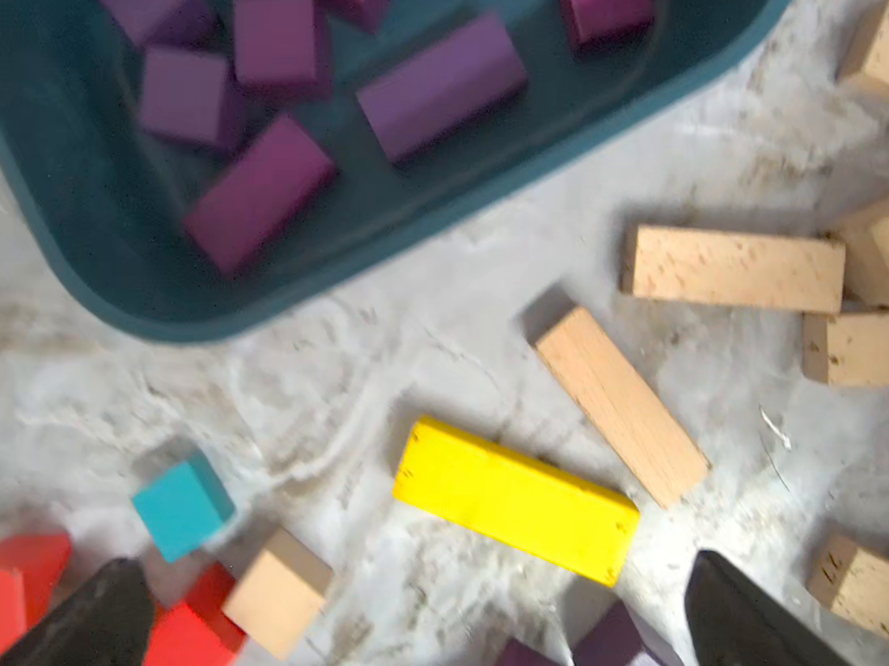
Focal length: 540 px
### Gripper shoves the plain wooden blocks sideways, camera view: which way does it go, left or right?
right

### Looking at this photo, which side of the long wooden bar holds the plain wooden blocks, right or left?
right

